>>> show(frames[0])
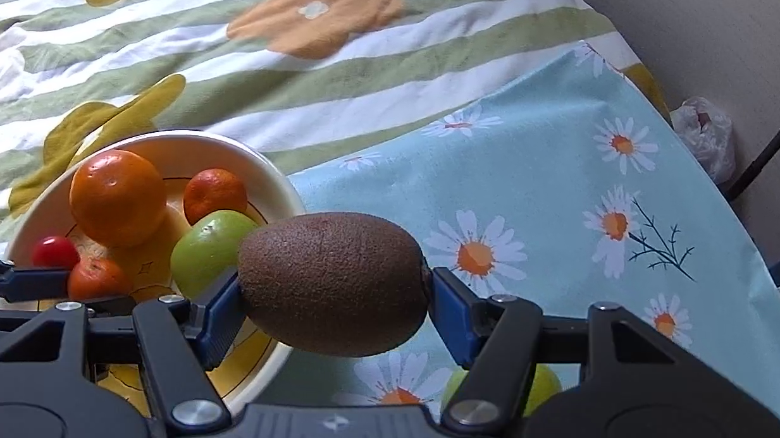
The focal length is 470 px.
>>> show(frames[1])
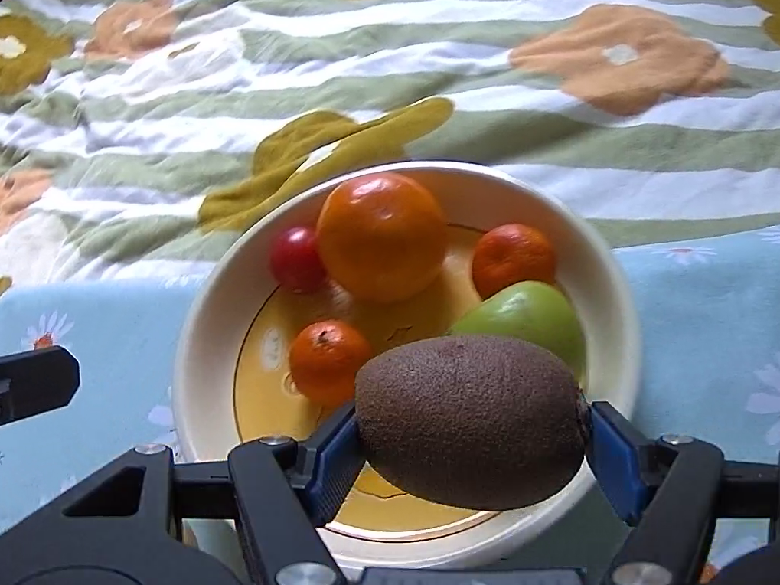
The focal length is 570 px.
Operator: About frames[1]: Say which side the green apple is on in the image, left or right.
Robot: Right
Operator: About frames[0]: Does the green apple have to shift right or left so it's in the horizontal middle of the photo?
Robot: Right
